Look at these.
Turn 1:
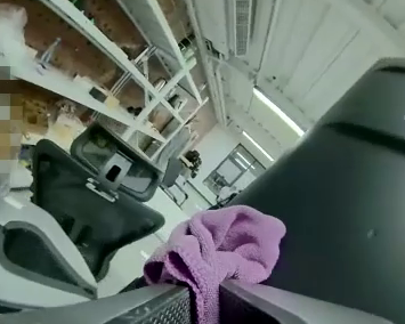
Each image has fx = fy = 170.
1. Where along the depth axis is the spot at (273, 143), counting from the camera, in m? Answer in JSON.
{"value_m": 3.93}
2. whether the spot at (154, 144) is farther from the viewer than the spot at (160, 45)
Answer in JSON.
{"value": true}
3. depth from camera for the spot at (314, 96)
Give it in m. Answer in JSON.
{"value_m": 2.02}
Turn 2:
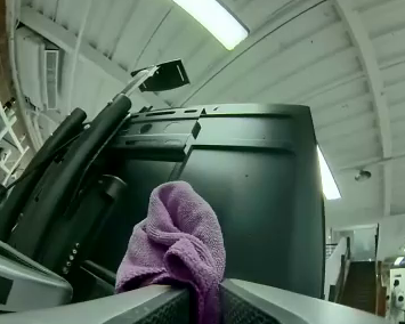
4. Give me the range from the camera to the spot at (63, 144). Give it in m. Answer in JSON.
{"value_m": 0.45}
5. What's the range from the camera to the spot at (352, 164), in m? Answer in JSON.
{"value_m": 1.96}
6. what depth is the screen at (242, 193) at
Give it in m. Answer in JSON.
{"value_m": 0.30}
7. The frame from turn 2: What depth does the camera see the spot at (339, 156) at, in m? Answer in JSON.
{"value_m": 1.96}
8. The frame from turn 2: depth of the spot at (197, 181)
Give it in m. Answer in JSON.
{"value_m": 0.34}
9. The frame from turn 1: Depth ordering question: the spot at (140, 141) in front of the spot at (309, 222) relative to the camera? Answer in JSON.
{"value": false}
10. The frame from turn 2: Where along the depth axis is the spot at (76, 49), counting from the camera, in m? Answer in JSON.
{"value_m": 1.53}
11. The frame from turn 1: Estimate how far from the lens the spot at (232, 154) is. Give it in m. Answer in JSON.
{"value_m": 4.27}
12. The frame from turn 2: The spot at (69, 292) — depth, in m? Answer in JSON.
{"value_m": 0.10}
